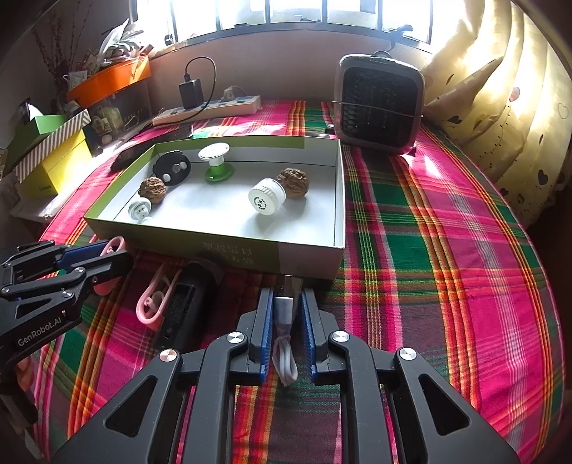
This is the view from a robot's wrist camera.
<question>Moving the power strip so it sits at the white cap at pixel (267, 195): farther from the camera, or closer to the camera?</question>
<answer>closer</answer>
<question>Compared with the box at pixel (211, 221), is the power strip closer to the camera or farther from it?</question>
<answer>farther</answer>
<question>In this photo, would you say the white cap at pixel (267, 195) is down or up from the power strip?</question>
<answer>down</answer>
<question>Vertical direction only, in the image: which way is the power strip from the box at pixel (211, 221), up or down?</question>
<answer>up</answer>
